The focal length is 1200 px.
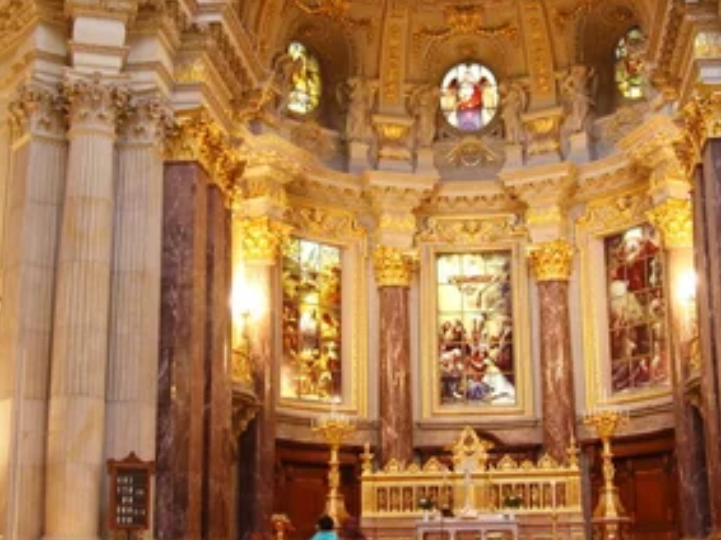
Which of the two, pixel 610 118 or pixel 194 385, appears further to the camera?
pixel 610 118

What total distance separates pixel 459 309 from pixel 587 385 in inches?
130

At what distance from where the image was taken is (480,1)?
27.2 meters

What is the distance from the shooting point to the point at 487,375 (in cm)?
2563

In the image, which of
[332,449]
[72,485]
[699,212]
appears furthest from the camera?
[332,449]

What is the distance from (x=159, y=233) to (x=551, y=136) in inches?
473

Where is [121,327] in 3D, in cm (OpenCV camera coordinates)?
(-320, 77, 1627)

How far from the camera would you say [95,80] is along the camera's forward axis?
1655cm

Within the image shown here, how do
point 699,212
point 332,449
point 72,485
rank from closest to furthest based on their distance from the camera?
point 72,485, point 699,212, point 332,449

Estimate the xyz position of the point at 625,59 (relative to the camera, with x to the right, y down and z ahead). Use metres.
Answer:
(5.86, -4.65, 26.20)

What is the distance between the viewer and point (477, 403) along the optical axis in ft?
83.4

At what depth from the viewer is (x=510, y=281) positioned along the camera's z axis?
26.1m

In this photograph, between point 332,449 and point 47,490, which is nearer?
point 47,490

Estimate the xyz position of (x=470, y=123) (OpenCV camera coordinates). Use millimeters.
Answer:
(2524, -3368, 27445)

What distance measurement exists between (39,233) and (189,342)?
250 centimetres

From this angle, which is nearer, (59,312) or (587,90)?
(59,312)

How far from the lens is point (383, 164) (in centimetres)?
2677

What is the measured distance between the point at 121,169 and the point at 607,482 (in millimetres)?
9641

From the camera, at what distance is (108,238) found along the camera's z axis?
53.8ft

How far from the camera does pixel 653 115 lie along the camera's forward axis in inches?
931

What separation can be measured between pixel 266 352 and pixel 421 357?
3.95 m

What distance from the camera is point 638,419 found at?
2366cm

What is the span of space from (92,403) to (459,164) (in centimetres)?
1336
